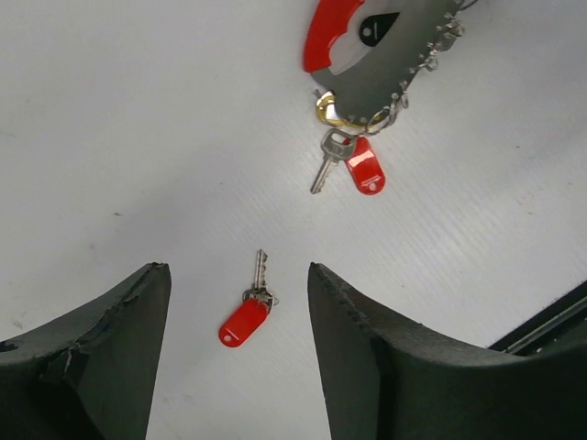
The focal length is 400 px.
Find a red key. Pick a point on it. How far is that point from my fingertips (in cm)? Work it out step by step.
Where the fingertips would meet: pixel (237, 272), depth ≈ 14.9 cm
Red key: pixel (250, 313), depth ≈ 32.5 cm
Ahead = object depth − fingertip depth = 32.5 − 14.9 = 17.6 cm
Right of the fingertips ≈ 0.9 cm
Down from the fingertips ≈ 5.6 cm
Distance = √(ahead² + right² + down²) = √(17.6² + 0.9² + 5.6²) = 18.5 cm
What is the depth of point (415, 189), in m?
0.309
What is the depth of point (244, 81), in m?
0.311
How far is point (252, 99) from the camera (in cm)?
31.2
